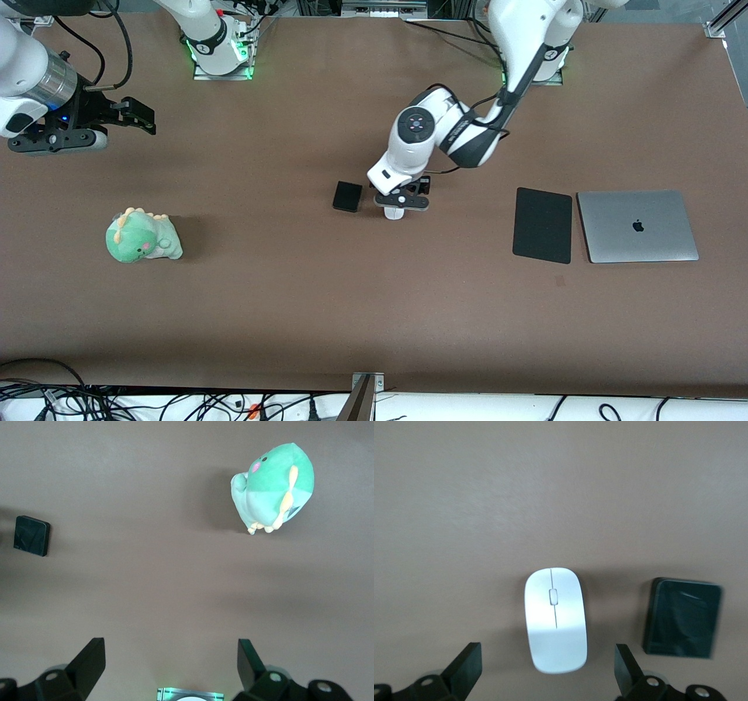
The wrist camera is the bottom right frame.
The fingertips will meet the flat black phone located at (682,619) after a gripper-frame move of 12.4 cm right, 0.5 cm up and 5.2 cm forward.
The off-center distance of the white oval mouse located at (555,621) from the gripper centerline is 0.4 cm right.
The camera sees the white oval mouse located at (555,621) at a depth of 20.7 cm.
